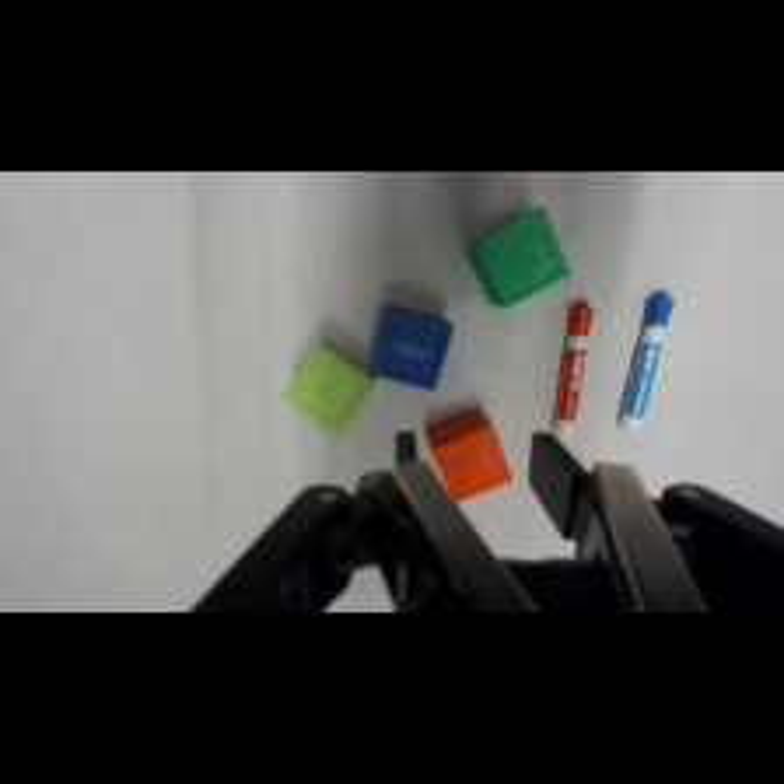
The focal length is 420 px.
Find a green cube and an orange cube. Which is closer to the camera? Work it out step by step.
Green cube: pixel (526, 257), depth ≈ 32.5 cm
Orange cube: pixel (467, 449), depth ≈ 36.6 cm
Comparison: 32.5 < 36.6
Closer to the camera: green cube
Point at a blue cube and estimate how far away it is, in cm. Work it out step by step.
Pixel: (411, 348)
Opposite edges: (403, 383), (420, 315)
Size in the image = √((420 - 403)² + (383 - 315)²) = 70 px
Physical size ≈ 5.6 cm
Depth = focal length · physical size / size in the image = 420 · 5.6 / 70 = 33.6 cm
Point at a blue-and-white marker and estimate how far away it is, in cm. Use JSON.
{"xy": [659, 306], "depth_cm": 37.5}
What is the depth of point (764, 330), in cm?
39.6
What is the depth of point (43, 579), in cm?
44.4
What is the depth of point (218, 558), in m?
0.443
